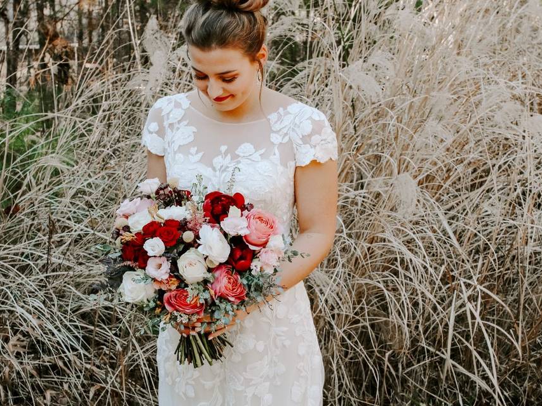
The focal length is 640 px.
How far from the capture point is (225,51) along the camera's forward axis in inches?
74.0

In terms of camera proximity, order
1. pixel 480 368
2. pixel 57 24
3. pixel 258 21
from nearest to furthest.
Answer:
pixel 258 21, pixel 480 368, pixel 57 24

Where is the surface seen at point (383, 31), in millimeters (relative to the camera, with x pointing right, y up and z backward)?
(662, 1012, -3775)

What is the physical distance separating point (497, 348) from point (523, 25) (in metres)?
1.97

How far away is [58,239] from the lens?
135 inches

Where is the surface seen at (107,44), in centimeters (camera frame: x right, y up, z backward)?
(-118, 114, -462)

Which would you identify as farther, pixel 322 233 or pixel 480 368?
pixel 480 368

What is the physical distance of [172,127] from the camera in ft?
7.09

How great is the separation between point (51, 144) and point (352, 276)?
1.89m

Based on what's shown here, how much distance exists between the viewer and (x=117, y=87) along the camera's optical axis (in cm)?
402

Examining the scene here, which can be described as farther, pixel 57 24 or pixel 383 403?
pixel 57 24

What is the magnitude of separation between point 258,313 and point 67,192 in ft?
5.72

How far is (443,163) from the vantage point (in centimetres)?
328

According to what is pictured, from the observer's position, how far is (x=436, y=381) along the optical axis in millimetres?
3235

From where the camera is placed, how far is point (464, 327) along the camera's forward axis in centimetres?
330

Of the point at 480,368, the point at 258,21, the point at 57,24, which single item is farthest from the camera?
the point at 57,24

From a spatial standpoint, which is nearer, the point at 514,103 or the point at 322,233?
the point at 322,233

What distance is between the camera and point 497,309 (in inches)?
126

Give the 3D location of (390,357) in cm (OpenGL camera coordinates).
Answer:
(60, -78, -322)

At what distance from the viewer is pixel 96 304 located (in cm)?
311

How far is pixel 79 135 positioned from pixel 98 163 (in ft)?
1.71

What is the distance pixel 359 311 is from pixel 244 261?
161 centimetres

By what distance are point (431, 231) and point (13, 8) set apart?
379cm
